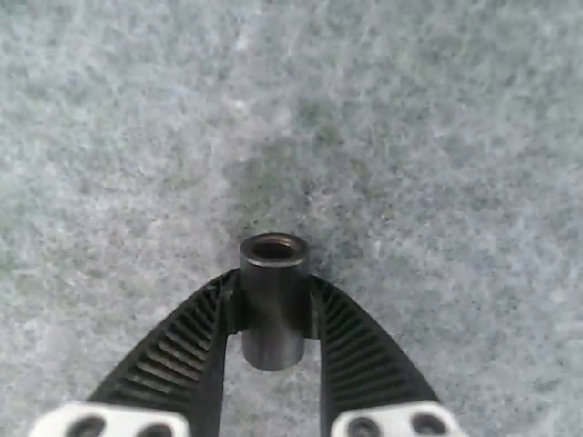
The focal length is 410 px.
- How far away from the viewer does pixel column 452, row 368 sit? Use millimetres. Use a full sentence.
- Measured from the camera, pixel column 452, row 368 is 132 mm away.
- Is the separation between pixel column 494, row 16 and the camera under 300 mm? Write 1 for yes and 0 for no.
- 1
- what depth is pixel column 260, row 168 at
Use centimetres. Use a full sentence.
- Seen from the camera, pixel column 260, row 168 lies at a depth of 11.4 cm.
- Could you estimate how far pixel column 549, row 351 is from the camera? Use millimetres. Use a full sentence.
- The depth of pixel column 549, row 351 is 131 mm.
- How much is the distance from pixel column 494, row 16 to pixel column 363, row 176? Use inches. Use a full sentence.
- As the crow flies, pixel column 494, row 16 to pixel column 363, row 176 is 2.0 in.
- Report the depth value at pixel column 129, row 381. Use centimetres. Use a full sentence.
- Pixel column 129, row 381 appears at a camera distance of 8.3 cm.
